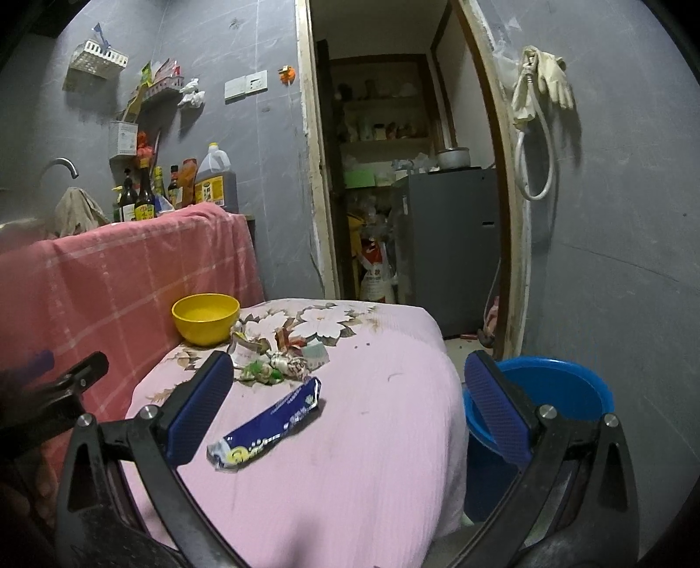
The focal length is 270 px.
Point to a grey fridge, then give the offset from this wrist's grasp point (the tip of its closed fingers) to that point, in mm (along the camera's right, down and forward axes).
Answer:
[451,245], offset (502, -189, 1071)

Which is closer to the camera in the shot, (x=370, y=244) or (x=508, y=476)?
(x=508, y=476)

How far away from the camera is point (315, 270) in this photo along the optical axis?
90.5 cm

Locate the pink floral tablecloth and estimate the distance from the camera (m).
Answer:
(350, 459), 0.201 m

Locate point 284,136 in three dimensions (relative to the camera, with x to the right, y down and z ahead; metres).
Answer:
(-0.205, -0.474, 0.802)

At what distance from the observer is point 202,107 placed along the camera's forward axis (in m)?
0.78

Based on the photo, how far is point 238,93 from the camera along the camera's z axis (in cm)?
75.7

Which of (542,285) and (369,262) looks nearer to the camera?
(542,285)

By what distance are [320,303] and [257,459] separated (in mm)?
366

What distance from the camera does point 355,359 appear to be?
0.35 meters

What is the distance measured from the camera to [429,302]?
1.28m

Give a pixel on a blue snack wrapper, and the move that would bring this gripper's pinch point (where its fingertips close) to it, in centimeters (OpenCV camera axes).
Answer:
(271, 426), offset (-7.6, 11.4, 10.6)

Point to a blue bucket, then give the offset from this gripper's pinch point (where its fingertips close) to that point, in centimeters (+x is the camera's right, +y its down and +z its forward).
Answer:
(555, 393), offset (40.6, 18.8, 23.4)

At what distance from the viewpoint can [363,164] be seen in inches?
80.77

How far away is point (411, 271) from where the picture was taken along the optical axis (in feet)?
4.31

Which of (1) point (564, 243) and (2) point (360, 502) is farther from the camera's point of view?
(1) point (564, 243)

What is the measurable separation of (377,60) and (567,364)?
244.3 centimetres

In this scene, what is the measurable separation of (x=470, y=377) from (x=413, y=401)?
0.587ft

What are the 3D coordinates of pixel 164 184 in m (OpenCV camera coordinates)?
(-0.718, -0.369, 0.844)

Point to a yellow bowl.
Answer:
[205,318]

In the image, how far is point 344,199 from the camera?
5.657 ft

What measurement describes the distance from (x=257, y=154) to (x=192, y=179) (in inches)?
9.34
